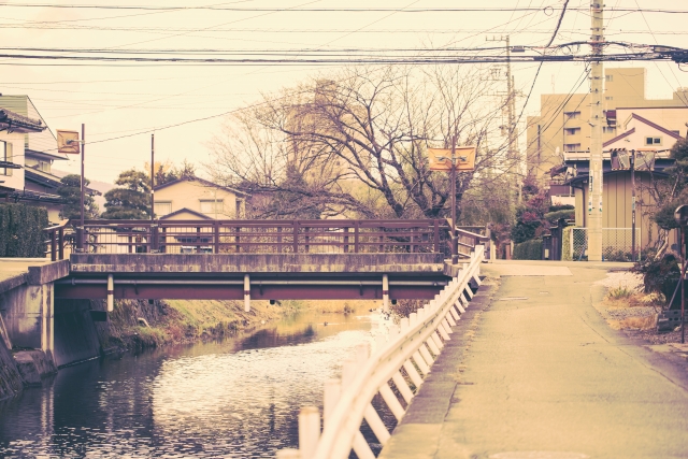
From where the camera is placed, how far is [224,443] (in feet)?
69.9

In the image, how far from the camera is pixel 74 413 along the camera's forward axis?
25.2 metres

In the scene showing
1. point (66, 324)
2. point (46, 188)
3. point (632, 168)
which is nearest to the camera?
point (66, 324)

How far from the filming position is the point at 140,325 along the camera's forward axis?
1734 inches

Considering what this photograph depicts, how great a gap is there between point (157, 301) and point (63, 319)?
39.4ft

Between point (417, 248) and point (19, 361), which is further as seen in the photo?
point (417, 248)

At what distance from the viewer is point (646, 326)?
64.3ft

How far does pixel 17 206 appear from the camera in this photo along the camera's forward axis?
45781 millimetres

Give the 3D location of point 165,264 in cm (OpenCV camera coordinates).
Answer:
(-595, 118, 3019)

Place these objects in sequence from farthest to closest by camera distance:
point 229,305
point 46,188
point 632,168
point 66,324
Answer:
point 46,188 > point 229,305 > point 632,168 > point 66,324

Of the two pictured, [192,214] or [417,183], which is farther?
[192,214]

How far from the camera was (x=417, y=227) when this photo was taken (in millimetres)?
31156

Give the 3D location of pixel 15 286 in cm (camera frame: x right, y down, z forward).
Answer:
(-1080, 187, 2988)

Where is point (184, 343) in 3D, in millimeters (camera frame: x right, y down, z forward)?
(-7796, 5565, 44375)

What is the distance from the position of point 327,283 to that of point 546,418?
809 inches

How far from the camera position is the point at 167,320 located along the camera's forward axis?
4728 centimetres

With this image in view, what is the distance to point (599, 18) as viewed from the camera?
35938 mm

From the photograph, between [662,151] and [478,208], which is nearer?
[478,208]

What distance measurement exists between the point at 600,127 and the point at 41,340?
23.7m

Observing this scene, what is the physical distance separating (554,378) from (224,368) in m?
23.2

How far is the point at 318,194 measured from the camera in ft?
118

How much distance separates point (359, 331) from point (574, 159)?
15856mm

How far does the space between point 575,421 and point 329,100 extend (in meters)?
27.9
